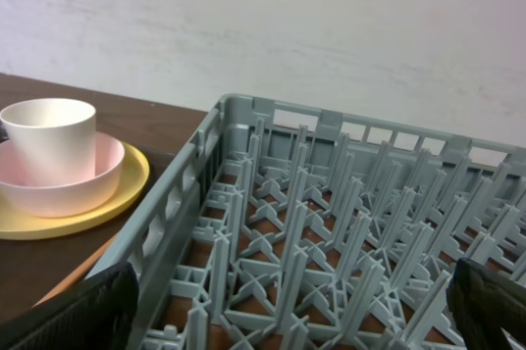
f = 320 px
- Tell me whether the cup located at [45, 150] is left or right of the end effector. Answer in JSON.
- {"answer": "left"}
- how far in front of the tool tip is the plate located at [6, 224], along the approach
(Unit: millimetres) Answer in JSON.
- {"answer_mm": 174}
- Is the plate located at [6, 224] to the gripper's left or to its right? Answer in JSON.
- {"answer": "left"}
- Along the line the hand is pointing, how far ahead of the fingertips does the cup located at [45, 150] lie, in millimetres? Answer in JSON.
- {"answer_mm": 200}
